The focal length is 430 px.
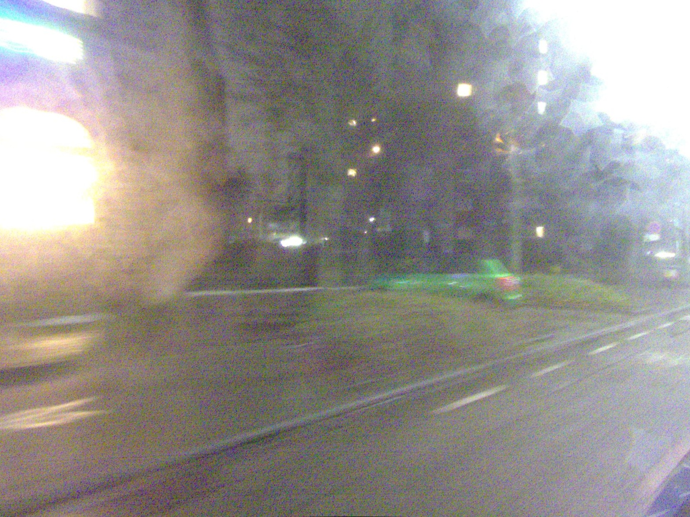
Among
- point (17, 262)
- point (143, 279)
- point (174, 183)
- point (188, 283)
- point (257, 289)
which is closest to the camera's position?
point (17, 262)

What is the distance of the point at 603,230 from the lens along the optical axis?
103 feet

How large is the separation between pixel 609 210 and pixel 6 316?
35381 millimetres

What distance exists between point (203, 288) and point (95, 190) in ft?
14.9

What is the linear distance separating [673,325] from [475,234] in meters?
33.2

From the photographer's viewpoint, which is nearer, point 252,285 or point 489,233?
point 252,285

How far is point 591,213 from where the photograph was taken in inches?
1262

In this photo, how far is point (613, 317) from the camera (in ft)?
33.5

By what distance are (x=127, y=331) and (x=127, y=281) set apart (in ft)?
8.02

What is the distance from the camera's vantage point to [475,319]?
6768mm

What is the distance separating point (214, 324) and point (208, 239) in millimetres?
15872

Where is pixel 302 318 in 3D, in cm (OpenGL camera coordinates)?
(-76, -105, -782)

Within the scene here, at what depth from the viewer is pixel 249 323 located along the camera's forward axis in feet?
26.3

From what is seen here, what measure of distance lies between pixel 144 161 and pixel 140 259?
2023 millimetres

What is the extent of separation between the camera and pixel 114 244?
8.93 metres

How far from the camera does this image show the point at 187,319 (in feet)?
26.7

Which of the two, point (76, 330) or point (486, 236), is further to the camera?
point (486, 236)

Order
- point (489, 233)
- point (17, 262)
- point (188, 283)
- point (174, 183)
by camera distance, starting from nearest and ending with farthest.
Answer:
point (17, 262)
point (174, 183)
point (188, 283)
point (489, 233)

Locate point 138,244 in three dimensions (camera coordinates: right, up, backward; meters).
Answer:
(-4.40, 0.30, -9.21)

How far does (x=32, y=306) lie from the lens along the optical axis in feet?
21.4

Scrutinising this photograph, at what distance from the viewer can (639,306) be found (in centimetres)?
1151

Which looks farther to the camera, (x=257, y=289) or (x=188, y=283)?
(x=188, y=283)

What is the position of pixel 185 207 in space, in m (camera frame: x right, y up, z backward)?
(-5.18, 1.61, -14.00)
